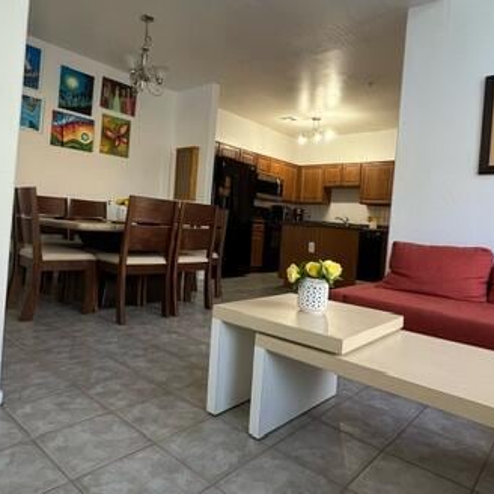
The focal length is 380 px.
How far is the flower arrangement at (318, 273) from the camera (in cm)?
159.1
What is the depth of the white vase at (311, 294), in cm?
157.6
